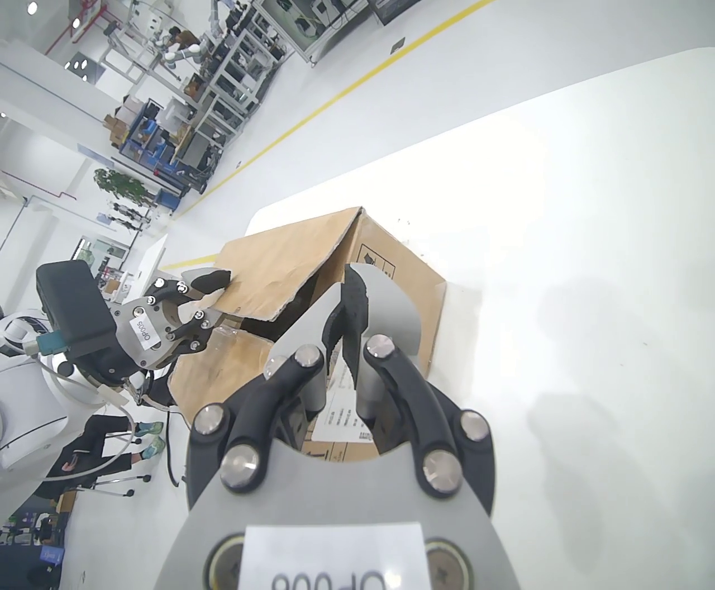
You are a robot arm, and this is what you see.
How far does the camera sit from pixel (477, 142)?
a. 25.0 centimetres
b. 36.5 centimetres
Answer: b.
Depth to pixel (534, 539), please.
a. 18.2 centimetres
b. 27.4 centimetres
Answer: a.
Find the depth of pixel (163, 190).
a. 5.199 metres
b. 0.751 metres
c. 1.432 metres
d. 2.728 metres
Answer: a.
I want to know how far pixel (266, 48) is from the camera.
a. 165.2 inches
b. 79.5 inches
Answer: a.
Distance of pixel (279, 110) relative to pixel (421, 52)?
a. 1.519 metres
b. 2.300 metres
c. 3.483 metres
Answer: b.
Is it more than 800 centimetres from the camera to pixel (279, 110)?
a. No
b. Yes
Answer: a.
